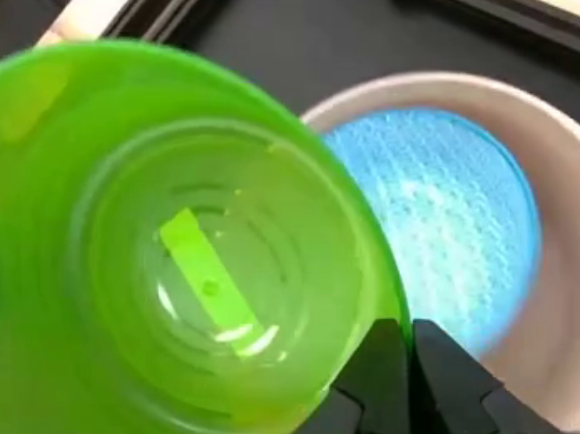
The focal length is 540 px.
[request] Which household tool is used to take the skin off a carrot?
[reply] a vegetable peeler
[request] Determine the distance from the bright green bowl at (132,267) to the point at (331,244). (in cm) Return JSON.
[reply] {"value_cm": 5.7}
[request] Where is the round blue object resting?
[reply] The round blue object is inside the pale beige bowl.
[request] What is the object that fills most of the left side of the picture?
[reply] a green bowl
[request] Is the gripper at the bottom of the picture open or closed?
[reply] closed, pinching a rim
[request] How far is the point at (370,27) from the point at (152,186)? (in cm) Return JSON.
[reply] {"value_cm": 31.5}
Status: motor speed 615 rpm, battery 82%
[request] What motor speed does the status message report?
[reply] 615 rpm
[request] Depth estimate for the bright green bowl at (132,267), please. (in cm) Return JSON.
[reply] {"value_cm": 15.4}
